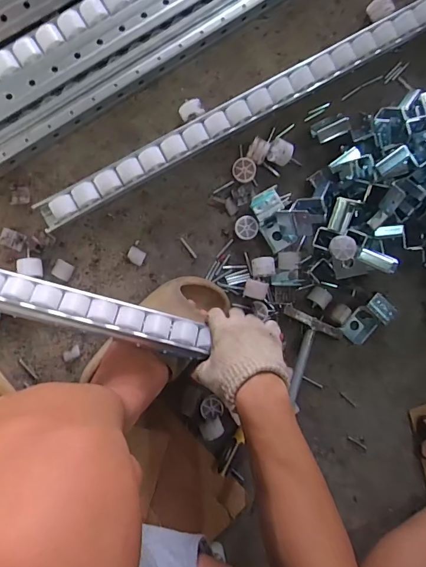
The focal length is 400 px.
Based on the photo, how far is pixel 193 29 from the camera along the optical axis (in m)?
0.565

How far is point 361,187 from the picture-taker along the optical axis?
608 millimetres

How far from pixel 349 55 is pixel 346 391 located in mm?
517

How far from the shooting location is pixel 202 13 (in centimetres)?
56.6

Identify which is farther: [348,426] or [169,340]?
[348,426]

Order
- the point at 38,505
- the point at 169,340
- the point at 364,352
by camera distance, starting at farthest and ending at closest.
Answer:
the point at 364,352 > the point at 169,340 > the point at 38,505

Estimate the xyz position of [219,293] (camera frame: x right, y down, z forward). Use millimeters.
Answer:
(9, 15, 582)

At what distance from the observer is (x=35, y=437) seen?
0.197 metres

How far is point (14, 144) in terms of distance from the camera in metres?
0.548

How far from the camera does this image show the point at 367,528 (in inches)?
25.52

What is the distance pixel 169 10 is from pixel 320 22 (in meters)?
0.244

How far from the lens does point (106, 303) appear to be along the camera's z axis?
51.0 centimetres

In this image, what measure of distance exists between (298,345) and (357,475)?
0.241 metres

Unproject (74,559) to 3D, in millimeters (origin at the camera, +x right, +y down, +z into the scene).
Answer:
(-56, 112, 161)

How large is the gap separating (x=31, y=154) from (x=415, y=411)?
0.709 metres

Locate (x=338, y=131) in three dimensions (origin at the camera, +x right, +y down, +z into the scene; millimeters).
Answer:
(185, -224, 585)

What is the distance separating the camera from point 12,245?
0.581 meters

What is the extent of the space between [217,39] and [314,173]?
245mm

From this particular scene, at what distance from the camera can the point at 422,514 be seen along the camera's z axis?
62.8 centimetres

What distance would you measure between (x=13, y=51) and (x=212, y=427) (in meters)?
0.605

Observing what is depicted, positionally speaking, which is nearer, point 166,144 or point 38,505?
point 38,505

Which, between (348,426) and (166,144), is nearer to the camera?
(166,144)

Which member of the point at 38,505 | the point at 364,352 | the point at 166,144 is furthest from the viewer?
the point at 364,352
